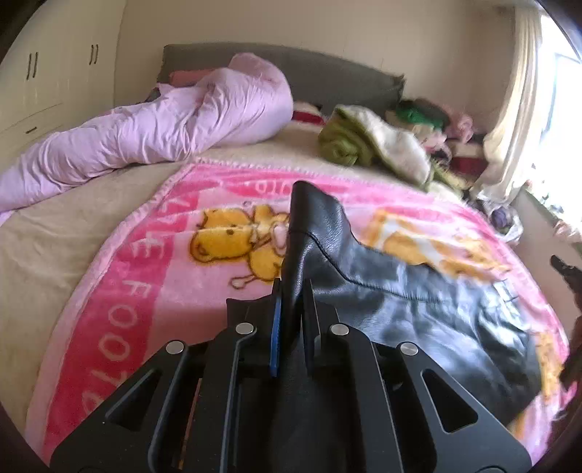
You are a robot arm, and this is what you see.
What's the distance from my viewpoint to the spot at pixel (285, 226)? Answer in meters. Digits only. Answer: 0.377
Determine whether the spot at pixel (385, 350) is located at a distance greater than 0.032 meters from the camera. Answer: Yes.
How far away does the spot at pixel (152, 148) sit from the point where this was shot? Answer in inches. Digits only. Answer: 19.7
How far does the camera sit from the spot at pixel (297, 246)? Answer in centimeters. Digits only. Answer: 12.6
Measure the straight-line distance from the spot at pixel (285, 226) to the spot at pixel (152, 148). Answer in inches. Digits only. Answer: 17.7
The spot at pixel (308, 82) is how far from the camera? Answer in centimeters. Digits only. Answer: 153.0
